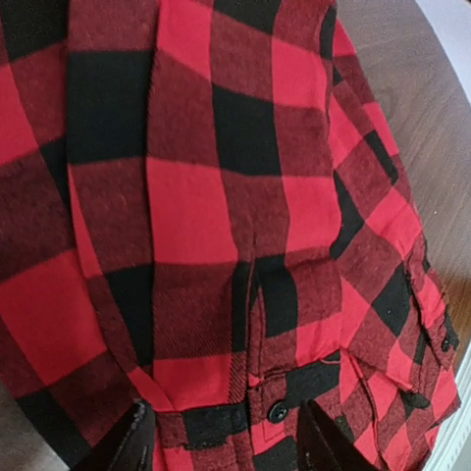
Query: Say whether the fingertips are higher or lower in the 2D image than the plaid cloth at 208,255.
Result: lower
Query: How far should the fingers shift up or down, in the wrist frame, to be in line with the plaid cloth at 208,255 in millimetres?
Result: up 32
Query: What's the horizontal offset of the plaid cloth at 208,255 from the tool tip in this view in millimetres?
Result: left 7
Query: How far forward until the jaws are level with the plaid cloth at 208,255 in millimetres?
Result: 48
